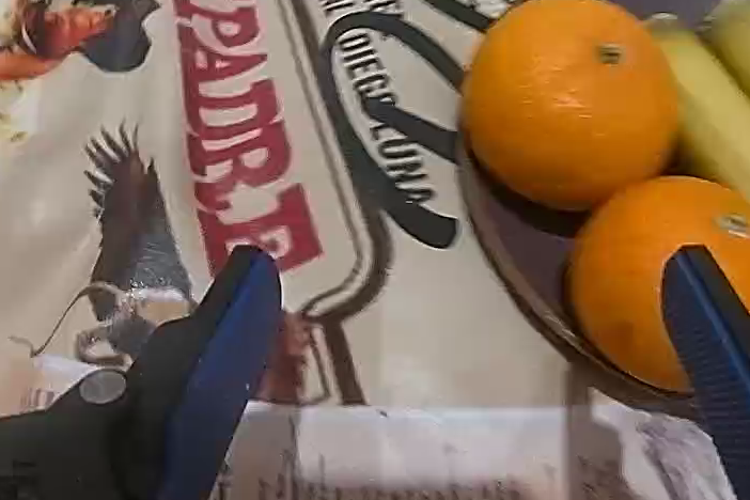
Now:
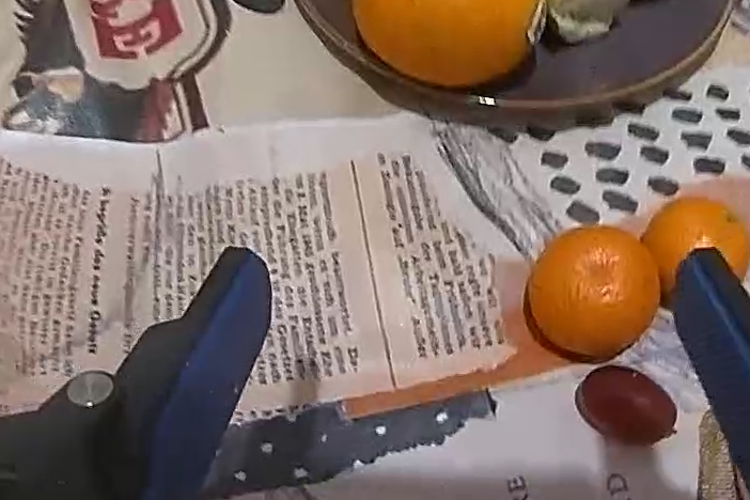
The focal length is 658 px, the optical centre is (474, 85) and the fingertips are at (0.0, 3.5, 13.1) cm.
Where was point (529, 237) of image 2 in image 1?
out of view
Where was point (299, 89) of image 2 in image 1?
[483, 365]
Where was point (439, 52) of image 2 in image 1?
[674, 354]
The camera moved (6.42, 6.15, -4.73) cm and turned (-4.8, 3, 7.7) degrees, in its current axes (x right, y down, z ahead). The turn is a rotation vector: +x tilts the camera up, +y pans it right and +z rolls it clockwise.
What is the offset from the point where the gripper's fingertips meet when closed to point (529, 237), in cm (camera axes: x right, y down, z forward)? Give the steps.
Match in image 1: out of view, so can't triangulate
Estimated depth ≈ 20.1 cm
Right of the camera ≈ 1.7 cm
Down from the camera ≈ 4.8 cm
From the fingertips = (right, down, depth) − fingertips = (1.7, 4.8, 20.1) − (0.0, 3.5, 13.1) = (1.7, 1.3, 7.0) cm
Between the fingers? no
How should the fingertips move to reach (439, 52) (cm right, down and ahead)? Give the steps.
Match in image 1: (674, 354)
Lens distortion: too large to triangulate
Estimated depth ≈ 20.3 cm
Right of the camera = (x − centre x) × depth / focal length = (439 − 474) × 20.3 / 658 = -1.1 cm
Down from the camera = (y − centre y) × depth / focal length = (52 − 85) × 20.3 / 658 = -1.0 cm
From the fingertips = (right, down, depth) − fingertips = (-1.1, -1.0, 20.3) − (0.0, 3.5, 13.1) = (-1.1, -4.5, 7.2) cm
Between the fingers? no
